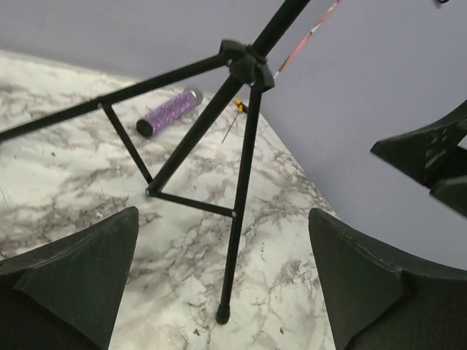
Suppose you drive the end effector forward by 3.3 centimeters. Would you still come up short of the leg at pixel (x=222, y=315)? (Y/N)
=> N
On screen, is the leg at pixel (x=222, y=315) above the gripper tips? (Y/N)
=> N
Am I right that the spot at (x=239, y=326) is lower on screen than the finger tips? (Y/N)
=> Y
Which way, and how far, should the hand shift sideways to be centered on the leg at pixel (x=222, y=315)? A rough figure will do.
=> left by 1 centimeter
